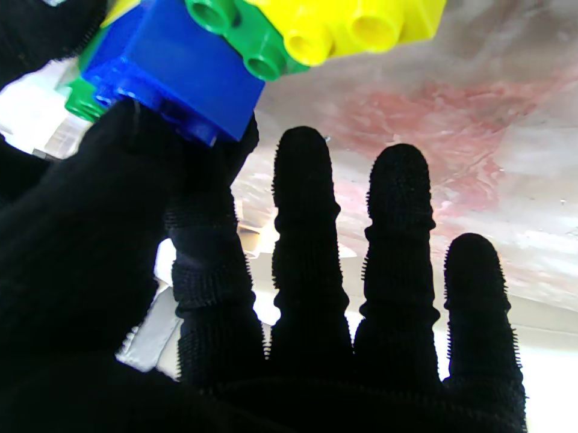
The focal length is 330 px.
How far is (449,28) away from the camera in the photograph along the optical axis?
7.8 centimetres

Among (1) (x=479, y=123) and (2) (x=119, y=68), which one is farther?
(1) (x=479, y=123)

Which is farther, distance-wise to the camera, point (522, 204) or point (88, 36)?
point (522, 204)

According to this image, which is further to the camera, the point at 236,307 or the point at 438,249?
the point at 438,249

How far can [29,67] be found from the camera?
0.318 feet

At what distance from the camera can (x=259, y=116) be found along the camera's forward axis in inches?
6.46

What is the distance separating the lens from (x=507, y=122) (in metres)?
0.101

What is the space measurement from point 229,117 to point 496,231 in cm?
18.2

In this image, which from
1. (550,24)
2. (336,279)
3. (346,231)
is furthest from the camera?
(346,231)

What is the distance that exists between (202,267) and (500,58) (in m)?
0.108

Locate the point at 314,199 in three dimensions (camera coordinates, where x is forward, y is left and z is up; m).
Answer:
(0.119, -0.010, 0.006)

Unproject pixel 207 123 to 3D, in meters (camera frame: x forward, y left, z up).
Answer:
(0.086, 0.021, 0.024)

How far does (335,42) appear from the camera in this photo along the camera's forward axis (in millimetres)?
66

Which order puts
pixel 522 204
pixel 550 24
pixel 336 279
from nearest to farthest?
pixel 550 24 → pixel 336 279 → pixel 522 204

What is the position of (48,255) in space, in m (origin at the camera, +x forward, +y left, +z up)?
(0.053, 0.037, -0.006)

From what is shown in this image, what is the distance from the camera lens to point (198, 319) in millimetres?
116

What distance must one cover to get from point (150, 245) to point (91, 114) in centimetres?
6.1

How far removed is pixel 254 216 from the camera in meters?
0.493

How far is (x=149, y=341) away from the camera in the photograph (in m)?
0.709

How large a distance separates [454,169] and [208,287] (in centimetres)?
11.4

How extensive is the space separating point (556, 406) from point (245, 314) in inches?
15.72

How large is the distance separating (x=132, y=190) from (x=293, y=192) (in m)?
0.064

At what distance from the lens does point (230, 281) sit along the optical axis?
0.391 feet
